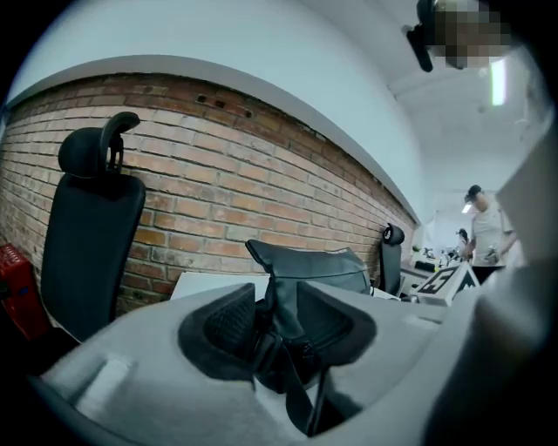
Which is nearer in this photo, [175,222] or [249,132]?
[175,222]

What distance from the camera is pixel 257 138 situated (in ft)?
1.506

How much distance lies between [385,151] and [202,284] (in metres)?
1.192

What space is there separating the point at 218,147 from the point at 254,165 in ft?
0.473

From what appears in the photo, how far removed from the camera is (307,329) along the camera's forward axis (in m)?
0.077

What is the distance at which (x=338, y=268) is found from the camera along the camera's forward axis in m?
0.228

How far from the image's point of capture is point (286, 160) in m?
0.523

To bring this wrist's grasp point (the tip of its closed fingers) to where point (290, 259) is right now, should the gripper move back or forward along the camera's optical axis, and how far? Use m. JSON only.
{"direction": "forward", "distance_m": 0.061}

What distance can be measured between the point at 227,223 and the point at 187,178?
20.5 cm

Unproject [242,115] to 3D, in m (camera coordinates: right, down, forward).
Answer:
(-0.140, -0.411, 0.421)

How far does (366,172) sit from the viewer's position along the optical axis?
0.804 metres

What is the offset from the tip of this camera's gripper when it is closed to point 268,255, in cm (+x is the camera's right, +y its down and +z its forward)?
(-2.1, -1.2, 4.4)

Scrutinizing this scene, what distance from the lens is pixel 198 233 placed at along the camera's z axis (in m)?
0.399

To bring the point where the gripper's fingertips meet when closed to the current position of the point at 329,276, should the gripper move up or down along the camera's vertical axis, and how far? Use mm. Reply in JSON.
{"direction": "down", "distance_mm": 38}

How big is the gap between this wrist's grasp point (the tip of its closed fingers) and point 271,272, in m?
0.033

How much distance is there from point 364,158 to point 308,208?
18.29 inches

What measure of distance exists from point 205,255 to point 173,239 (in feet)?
0.388

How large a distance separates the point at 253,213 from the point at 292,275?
35.9cm

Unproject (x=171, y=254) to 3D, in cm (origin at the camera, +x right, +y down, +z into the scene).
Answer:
(-36.0, 11.4, 36.2)

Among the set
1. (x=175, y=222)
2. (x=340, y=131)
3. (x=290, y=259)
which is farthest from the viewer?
(x=340, y=131)

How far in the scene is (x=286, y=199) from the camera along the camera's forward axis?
1.763 feet

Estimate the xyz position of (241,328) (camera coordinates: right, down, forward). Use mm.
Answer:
(-24, 69, 68)

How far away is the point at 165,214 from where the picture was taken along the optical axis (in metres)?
0.347

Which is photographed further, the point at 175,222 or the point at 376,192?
the point at 376,192

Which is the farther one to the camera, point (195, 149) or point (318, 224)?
point (318, 224)

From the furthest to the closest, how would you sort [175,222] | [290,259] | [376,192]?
[376,192]
[175,222]
[290,259]

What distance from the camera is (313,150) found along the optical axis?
58.0 cm
